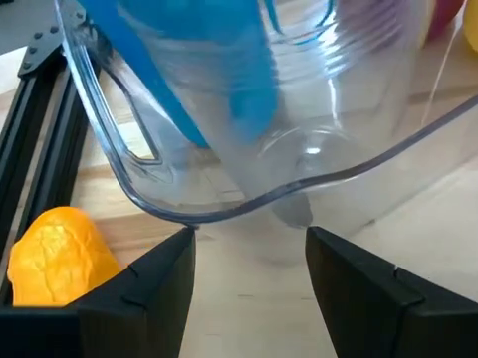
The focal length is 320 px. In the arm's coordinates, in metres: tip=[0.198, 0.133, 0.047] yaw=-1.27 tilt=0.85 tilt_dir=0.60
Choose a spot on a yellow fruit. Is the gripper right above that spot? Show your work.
Yellow fruit: at (63, 263)
Going straight down, the gripper lands at: (286, 272)
Error right in the image ≈ -0.117 m
Error up in the image ≈ 0.007 m
Image right, in the arm's axes = (cos(yaw), sin(yaw)) = (cos(-1.27), sin(-1.27)) = (0.296, -0.955)
Image up, in the arm's axes = (-sin(yaw), cos(yaw)) = (0.955, 0.296)
Move = error right · image right + error up · image up = -0.117 · (0.296, -0.955) + 0.007 · (0.955, 0.296) = (-0.028, 0.114) m
New position = tip + move = (0.198, 0.133) + (-0.028, 0.114) = (0.170, 0.247) m
Length of the move = √((-0.028)² + 0.114²) = 0.117 m
Lined up (within 0.02 m)? 0.117 ≥ 0.02, so no
